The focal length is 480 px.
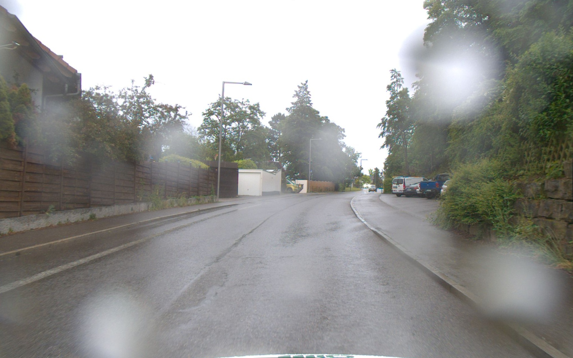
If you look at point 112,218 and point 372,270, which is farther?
point 112,218

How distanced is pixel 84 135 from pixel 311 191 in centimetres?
6033

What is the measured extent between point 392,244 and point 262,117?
66.3m

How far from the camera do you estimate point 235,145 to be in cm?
7475

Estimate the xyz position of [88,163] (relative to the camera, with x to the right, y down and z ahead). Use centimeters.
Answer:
(-654, -38, 1552)

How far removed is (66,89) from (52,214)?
4.63 metres

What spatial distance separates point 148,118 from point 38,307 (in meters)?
12.6

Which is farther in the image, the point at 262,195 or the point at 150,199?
the point at 262,195

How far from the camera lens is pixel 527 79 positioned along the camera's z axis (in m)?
10.7

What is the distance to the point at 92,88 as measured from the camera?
16.9 metres

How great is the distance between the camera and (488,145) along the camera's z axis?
1398cm

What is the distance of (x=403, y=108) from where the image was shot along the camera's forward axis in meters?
72.9

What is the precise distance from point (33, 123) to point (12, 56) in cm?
442

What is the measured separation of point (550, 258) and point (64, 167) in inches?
495

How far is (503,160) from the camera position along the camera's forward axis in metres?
13.1

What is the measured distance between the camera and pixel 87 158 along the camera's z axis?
51.1 feet

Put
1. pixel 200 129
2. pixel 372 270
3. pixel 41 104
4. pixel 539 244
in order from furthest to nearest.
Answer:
1. pixel 200 129
2. pixel 41 104
3. pixel 539 244
4. pixel 372 270

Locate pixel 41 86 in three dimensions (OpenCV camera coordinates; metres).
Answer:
(-9.17, -3.13, 17.70)

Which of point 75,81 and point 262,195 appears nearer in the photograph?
point 75,81

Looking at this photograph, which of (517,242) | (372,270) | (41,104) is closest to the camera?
(372,270)

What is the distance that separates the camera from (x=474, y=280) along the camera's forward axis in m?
7.07

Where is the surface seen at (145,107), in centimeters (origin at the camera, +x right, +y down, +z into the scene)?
(-526, -236, 1738)

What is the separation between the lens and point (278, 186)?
56233 millimetres
